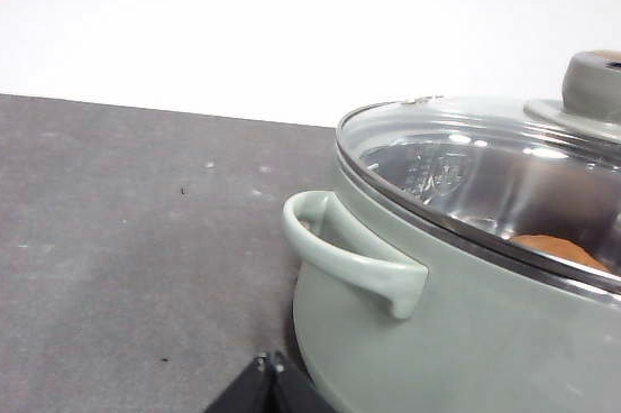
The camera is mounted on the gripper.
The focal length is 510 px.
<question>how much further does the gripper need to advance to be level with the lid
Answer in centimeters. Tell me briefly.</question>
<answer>Approximately 21.9 cm.</answer>
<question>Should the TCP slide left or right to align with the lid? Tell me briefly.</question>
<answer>Right!</answer>
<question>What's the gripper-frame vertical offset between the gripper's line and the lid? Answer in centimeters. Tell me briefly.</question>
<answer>Should be 0.6 cm up.</answer>
